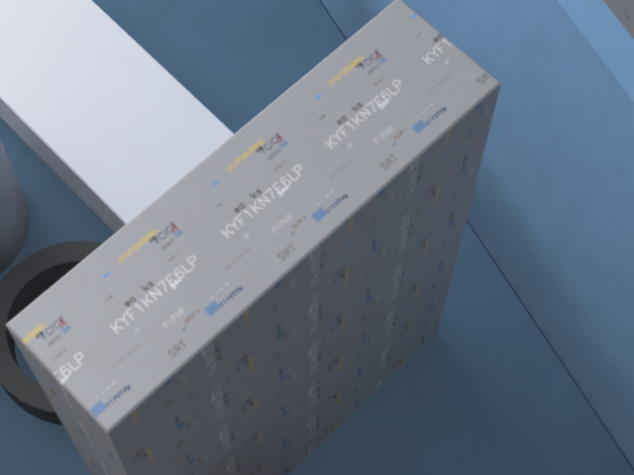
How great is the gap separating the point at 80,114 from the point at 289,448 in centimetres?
23.5

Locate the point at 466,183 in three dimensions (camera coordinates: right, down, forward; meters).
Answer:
(0.064, -0.023, 0.572)

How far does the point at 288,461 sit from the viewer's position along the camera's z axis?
27.44 inches

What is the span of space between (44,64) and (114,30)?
0.153ft

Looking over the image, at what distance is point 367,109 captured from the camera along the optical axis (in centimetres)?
50.1

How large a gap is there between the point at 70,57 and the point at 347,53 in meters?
0.317

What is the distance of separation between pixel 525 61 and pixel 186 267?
31.9cm

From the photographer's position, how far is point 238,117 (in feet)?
2.670

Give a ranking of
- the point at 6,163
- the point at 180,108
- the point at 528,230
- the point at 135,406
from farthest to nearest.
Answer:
the point at 528,230
the point at 180,108
the point at 6,163
the point at 135,406

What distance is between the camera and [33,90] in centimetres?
77.5

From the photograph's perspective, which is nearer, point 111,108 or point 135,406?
point 135,406

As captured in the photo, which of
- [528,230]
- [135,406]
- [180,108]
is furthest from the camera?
[528,230]

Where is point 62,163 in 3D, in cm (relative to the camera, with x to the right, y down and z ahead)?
(-14.5, -4.2, 76.2)

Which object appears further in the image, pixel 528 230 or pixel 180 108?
pixel 528 230

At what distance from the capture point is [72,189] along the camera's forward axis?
2.592ft

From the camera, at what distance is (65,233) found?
78.1 cm

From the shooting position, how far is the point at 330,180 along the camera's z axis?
1.602ft

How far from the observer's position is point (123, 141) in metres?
0.762

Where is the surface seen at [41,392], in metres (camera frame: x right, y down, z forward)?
(-0.148, 0.083, 0.715)

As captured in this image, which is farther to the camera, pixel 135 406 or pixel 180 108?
pixel 180 108

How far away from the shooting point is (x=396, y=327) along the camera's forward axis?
2.184ft

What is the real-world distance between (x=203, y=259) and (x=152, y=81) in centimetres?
32.4

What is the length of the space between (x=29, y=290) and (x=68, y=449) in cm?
9.3
